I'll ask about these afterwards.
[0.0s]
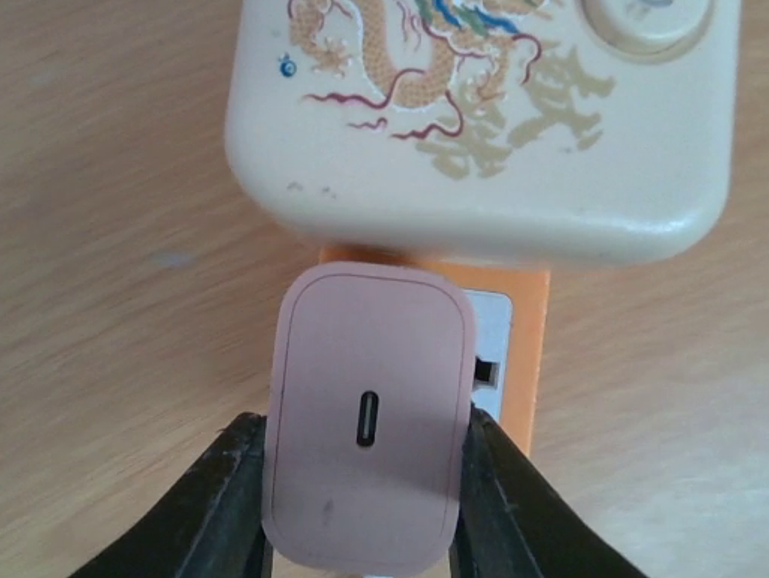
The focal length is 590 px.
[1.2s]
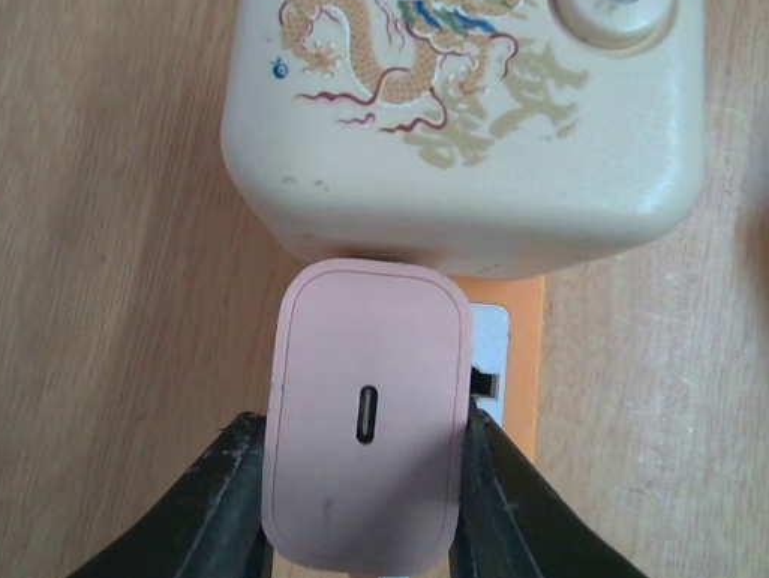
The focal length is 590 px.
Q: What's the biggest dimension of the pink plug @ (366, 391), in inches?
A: It comes to about 1.6 inches.
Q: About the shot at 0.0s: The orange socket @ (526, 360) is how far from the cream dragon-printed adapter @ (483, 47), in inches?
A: About 2.9 inches.
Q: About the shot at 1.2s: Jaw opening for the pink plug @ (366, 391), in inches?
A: Approximately 1.0 inches.
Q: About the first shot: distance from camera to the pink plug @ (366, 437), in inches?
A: 3.1 inches, roughly.
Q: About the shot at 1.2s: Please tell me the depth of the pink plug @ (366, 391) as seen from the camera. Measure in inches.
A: Close to 3.1 inches.
